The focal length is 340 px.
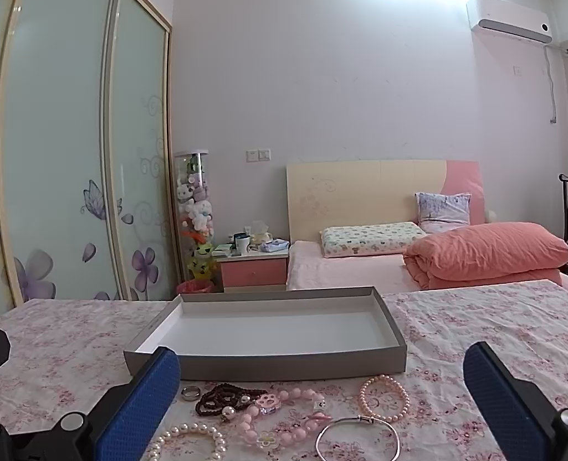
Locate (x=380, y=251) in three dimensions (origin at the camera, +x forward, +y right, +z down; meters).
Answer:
(1.946, 0.562, 0.121)

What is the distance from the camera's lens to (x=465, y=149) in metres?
2.33

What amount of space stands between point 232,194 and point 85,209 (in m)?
1.20

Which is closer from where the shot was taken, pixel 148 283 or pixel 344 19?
pixel 148 283

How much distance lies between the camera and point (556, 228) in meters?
2.36

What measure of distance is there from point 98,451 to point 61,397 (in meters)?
0.36

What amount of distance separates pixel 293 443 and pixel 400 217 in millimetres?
2278

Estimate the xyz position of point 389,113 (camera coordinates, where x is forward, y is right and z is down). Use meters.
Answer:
(2.335, 0.759, -0.872)

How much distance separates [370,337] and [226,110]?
2.30m

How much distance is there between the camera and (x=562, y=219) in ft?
7.68

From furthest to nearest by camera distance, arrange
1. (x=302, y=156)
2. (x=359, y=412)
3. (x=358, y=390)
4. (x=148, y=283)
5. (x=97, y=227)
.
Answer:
(x=302, y=156) > (x=148, y=283) > (x=97, y=227) > (x=358, y=390) > (x=359, y=412)

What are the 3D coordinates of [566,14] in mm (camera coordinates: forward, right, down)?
(1861, 2520, -2121)

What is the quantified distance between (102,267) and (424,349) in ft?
5.33

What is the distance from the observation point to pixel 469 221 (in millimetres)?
2212

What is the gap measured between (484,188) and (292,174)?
1.52 m

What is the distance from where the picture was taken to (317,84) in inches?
91.94

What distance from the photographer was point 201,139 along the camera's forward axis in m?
2.44

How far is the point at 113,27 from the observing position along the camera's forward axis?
1.49 meters

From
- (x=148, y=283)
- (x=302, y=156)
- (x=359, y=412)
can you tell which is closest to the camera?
(x=359, y=412)

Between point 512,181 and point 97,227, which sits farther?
point 512,181

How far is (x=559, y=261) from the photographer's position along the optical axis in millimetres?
1100

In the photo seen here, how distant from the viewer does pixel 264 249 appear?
7.381 ft

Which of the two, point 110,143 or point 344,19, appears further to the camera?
point 344,19
